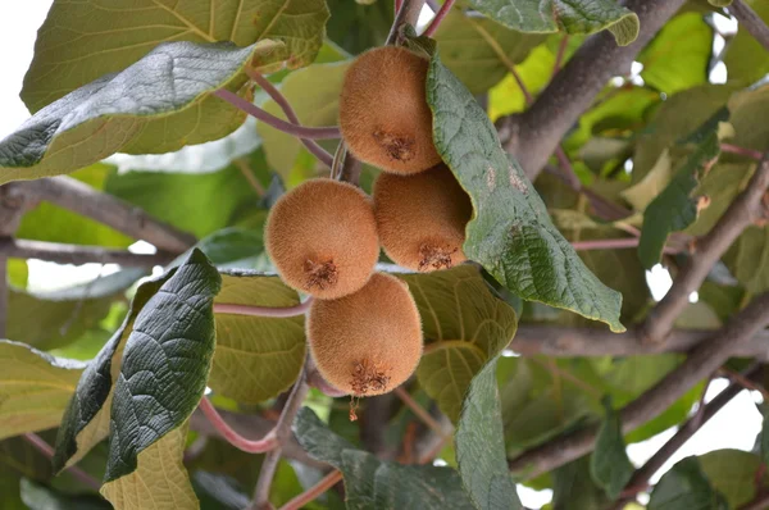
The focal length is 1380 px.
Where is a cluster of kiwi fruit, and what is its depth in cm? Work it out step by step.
Pixel: (363, 223)
Endpoints: (353, 418), (399, 49)
Span in pixels = √((399 − 353)² + (418 − 49)²) = 372 px
True span ≈ 17.7 cm
Distance = focal length × true span / span in pixels = 1380 × 17.7 / 372 = 65.7 cm
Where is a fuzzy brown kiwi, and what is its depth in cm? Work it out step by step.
Pixel: (388, 110)
Endpoints: (376, 49), (401, 173)
Span in pixels = √((401 − 376)² + (173 − 49)²) = 126 px
True span ≈ 5.8 cm
Distance = focal length × true span / span in pixels = 1380 × 5.8 / 126 = 63.5 cm
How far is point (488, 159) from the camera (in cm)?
61.7
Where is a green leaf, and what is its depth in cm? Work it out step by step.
Pixel: (509, 212)
Endpoints: (427, 78), (611, 329)
Span in pixels = √((611 − 427)² + (329 − 78)²) = 311 px
True span ≈ 13.9 cm
Distance = focal length × true span / span in pixels = 1380 × 13.9 / 311 = 61.7 cm
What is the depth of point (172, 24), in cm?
73.9
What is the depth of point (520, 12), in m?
0.60
